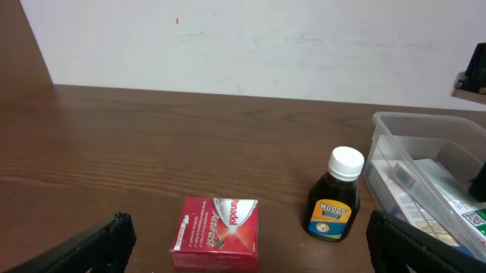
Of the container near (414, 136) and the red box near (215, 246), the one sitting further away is the container.
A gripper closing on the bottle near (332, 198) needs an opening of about 0.05 meters.
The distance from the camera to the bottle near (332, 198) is 0.25 meters.
